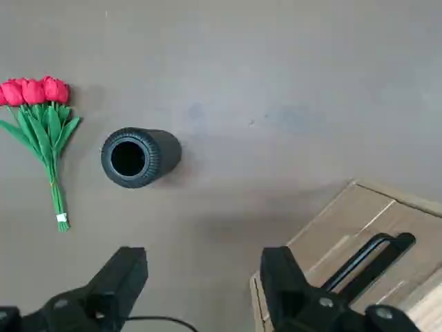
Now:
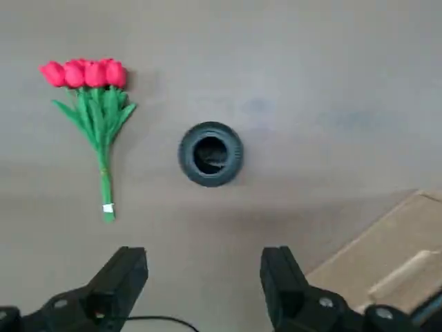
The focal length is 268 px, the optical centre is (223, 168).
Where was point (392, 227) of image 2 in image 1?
[329, 217]
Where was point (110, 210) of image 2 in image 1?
[64, 220]
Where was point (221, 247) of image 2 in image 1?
[173, 248]
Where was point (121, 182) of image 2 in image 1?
[73, 193]
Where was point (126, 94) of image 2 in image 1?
[71, 109]
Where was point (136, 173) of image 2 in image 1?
[86, 183]
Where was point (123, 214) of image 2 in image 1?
[77, 223]
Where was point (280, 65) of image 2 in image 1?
[211, 72]
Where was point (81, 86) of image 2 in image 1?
[21, 104]
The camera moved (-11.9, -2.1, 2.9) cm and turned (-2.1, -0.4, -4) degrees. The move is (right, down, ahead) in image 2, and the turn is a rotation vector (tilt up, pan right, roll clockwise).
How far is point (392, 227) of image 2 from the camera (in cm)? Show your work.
Same point in image 1: (329, 217)
Lens distortion: small
Corrected for the turn = (329, 217) rotated by (2.1, 0.4, 4) degrees = (327, 214)
Parallax in x = 327 − 392 = -65 px
Pixels from centre = 327 − 223 = 104 px
Depth = (focal length × move right − pixels from centre × move ahead) ÷ parallax = (268 × (-11.9) − 104 × 2.9) ÷ (-65) = (-3189.2 − 301.6) ÷ (-65) = -3490.8 ÷ (-65) = 53.7 cm
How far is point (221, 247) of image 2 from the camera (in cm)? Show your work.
Same point in image 1: (173, 248)
Lens distortion: small
Corrected for the turn = (173, 248) rotated by (2.1, 0.4, 4) degrees = (170, 234)
Parallax in x = 170 − 221 = -51 px
Pixels from centre = 170 − 223 = -53 px
Depth = (focal length × move right − pixels from centre × move ahead) ÷ parallax = (268 × (-11.9) − (-53) × 2.9) ÷ (-51) = (-3189.2 − (-153.7)) ÷ (-51) = -3035.5 ÷ (-51) = 59.5 cm
